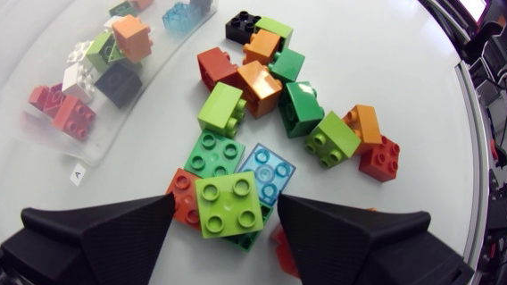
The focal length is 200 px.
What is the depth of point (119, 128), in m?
0.16
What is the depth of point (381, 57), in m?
0.19
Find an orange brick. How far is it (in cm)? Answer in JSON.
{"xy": [131, 30], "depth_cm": 11.2}
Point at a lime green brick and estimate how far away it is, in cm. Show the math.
Location: (227, 192)
Edges: (199, 210), (258, 200)
Size in the image = sqrt((258 - 199)**2 + (210 - 200)**2) = 60 px
Actual size ~ 3.0 cm
Depth = focal length * actual size / size in the image = 200 * 3.0 / 60 = 10.0 cm
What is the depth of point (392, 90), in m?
0.17
